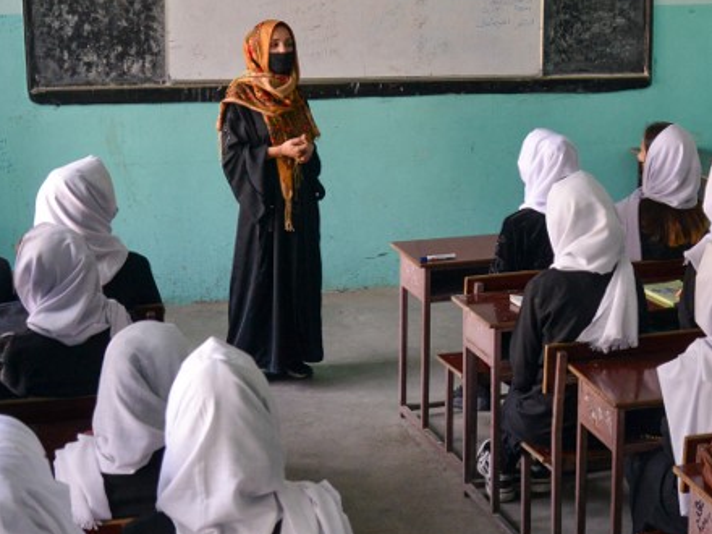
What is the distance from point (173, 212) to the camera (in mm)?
7456

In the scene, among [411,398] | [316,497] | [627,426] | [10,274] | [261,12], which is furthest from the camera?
[261,12]

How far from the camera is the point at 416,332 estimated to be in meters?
7.11

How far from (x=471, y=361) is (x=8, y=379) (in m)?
1.58

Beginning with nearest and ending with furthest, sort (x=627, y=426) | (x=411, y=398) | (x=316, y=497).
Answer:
(x=316, y=497) < (x=627, y=426) < (x=411, y=398)

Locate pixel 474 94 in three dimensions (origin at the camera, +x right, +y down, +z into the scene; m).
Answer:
(0.66, -0.95, 7.75)

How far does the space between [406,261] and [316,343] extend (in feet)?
2.60

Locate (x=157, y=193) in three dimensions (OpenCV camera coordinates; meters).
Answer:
(-1.03, -0.38, 7.42)

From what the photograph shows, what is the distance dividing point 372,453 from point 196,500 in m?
2.98

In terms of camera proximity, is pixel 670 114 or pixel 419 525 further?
pixel 670 114

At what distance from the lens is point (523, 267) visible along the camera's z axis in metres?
5.46

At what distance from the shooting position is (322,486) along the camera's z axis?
259 centimetres

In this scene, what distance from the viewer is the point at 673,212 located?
19.7 feet

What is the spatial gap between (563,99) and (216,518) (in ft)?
19.0

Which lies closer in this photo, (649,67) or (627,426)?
(627,426)

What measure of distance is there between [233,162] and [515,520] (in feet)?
7.04

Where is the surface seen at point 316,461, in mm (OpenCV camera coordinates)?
(-147, 731, 5353)

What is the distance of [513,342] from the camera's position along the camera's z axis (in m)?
4.48

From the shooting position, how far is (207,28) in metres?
7.24

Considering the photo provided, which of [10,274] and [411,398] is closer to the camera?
[10,274]

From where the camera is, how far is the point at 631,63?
7.97 m

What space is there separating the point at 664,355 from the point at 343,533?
199 cm

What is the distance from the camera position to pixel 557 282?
4.33m
